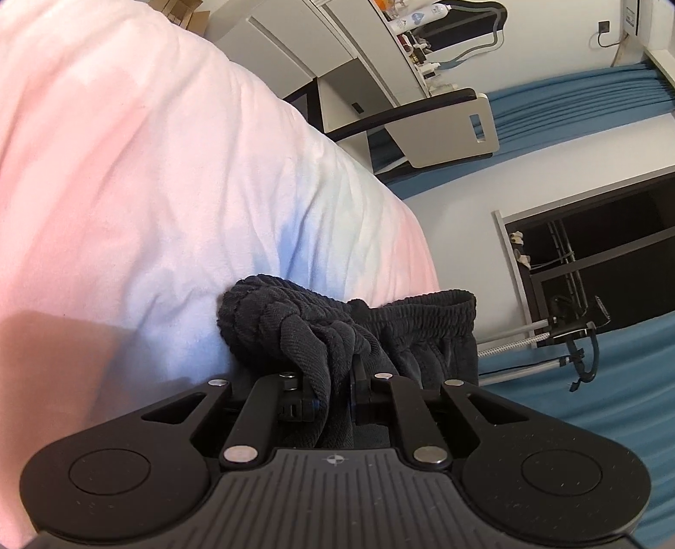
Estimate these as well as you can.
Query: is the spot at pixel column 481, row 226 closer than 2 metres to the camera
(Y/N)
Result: Y
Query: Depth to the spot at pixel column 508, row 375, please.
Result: The distance from the camera to the spot at pixel column 508, row 375 is 1.02 metres.
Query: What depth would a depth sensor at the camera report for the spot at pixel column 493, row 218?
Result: Relative to the camera, the spot at pixel column 493, row 218 sits at a depth of 1.52 metres.
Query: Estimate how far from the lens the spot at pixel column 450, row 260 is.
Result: From the viewpoint of this photo, the spot at pixel column 450, row 260 is 1.60 metres away.
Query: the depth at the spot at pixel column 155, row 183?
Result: The estimated depth of the spot at pixel column 155, row 183 from the camera is 0.15 metres.
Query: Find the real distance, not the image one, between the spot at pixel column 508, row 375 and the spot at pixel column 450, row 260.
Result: A string stretched from the spot at pixel column 508, row 375 to the spot at pixel column 450, row 260 would measure 0.73 metres.
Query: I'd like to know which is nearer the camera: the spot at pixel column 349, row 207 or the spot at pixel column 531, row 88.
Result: Looking at the spot at pixel column 349, row 207 and the spot at pixel column 531, row 88, the camera sits closer to the spot at pixel column 349, row 207.
